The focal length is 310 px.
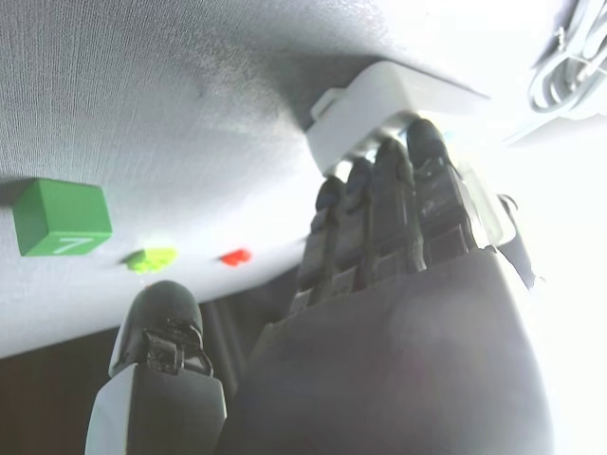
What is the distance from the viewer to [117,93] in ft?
0.358

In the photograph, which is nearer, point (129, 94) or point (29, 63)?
point (29, 63)

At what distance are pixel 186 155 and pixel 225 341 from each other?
2.395 ft

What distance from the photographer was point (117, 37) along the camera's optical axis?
91mm

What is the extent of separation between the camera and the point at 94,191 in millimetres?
149

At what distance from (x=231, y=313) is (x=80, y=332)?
362 millimetres

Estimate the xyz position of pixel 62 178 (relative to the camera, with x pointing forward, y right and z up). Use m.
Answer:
(0.136, -0.116, 0.026)

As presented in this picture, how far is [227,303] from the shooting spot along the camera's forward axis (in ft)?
2.594

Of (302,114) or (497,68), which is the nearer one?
(302,114)

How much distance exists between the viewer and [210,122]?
0.146 meters

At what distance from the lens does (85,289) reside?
0.973 feet

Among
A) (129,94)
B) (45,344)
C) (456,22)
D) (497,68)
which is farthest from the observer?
(45,344)

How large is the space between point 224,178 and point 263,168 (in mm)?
27

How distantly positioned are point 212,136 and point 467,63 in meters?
0.166

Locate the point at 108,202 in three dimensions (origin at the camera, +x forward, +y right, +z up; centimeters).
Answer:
(17.2, -11.9, 1.9)

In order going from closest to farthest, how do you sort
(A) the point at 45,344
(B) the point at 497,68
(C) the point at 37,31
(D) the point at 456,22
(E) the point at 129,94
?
(C) the point at 37,31, (E) the point at 129,94, (D) the point at 456,22, (B) the point at 497,68, (A) the point at 45,344

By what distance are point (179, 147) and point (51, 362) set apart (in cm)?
57.9

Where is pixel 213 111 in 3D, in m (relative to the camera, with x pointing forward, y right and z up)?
(0.141, -0.049, 0.057)

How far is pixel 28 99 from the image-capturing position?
0.314 ft

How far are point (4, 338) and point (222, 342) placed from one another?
498 mm

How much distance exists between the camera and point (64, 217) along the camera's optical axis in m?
0.131

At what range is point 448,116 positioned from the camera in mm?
179

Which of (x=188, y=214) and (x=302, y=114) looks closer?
(x=302, y=114)
